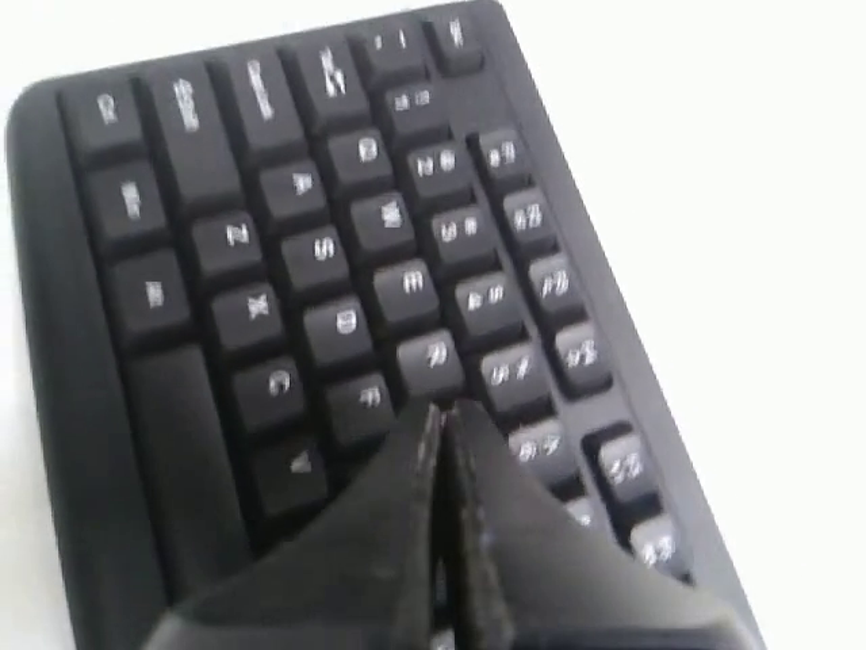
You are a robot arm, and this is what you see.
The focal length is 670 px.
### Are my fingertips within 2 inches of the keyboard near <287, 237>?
no

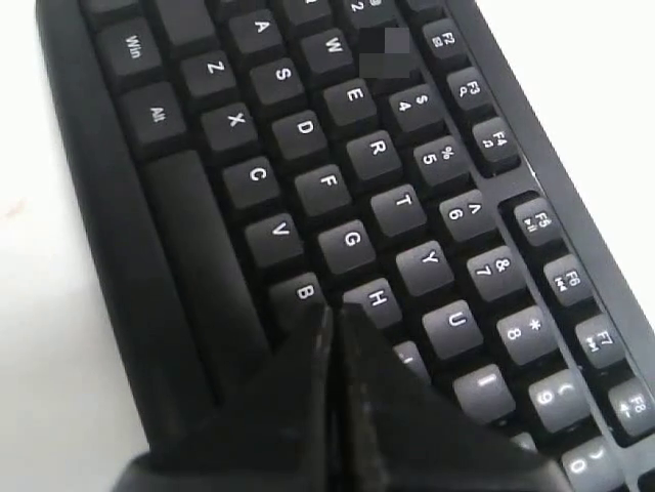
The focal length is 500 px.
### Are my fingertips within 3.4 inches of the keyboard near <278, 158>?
yes

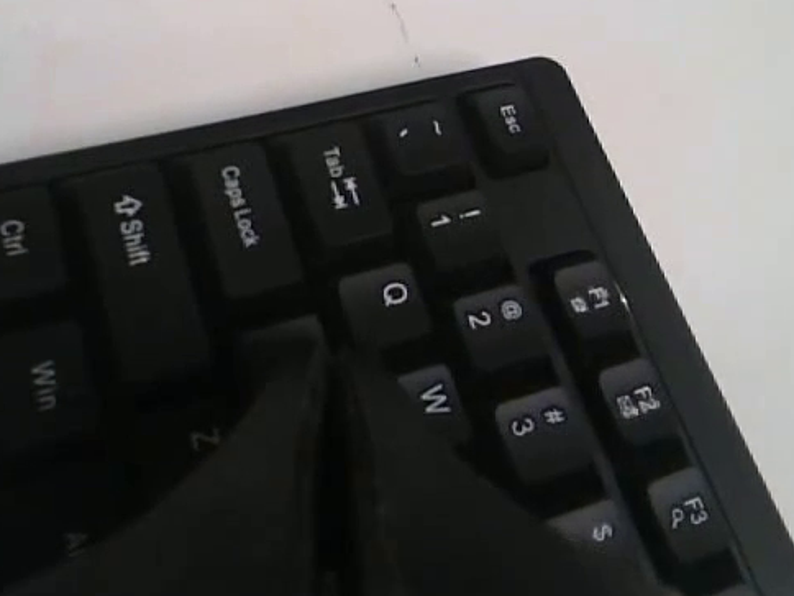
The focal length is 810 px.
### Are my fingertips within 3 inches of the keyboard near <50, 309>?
yes

